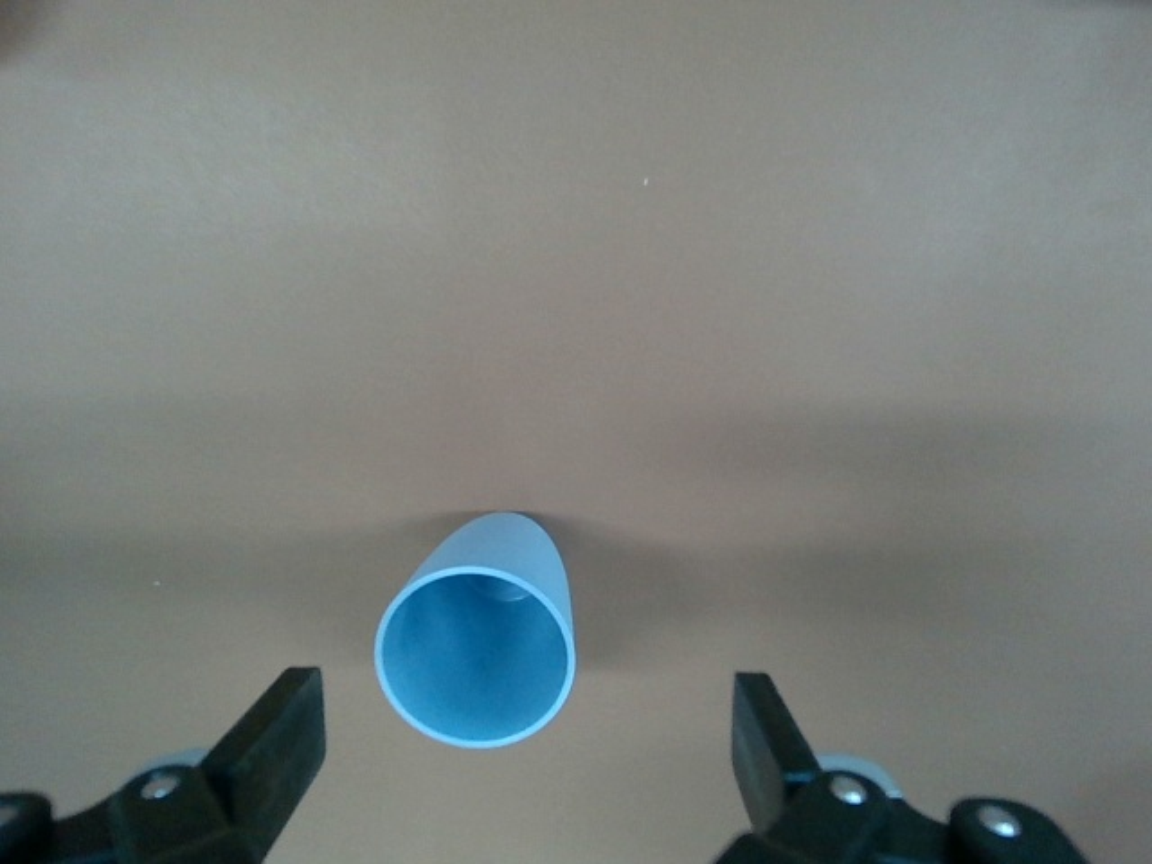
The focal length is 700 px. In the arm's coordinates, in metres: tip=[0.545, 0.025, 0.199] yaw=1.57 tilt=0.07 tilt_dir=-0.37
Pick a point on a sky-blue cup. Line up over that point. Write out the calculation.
Sky-blue cup: at (474, 639)
Where the gripper would land: (566, 477)
Offset right in the picture ≈ -0.045 m
Offset up in the picture ≈ -0.072 m
Picture right, in the arm's axes = (cos(yaw), sin(yaw)) = (cos(1.57), sin(1.57)) = (0.001, 1.000)
Picture up, in the arm's axes = (-sin(yaw), cos(yaw)) = (-1.000, 0.001)
Move = offset right × picture right + offset up × picture up = -0.045 × (0.001, 1.000) + (-0.072) × (-1.000, 0.001) = (0.072, -0.045) m
Goal = tip + move = (0.545, 0.025) + (0.072, -0.045) = (0.617, -0.020) m
Distance to move = √(0.072² + (-0.045)²) = 0.085 m
Lined up before moving (within 0.02 m)? 0.085 ≥ 0.02, so no
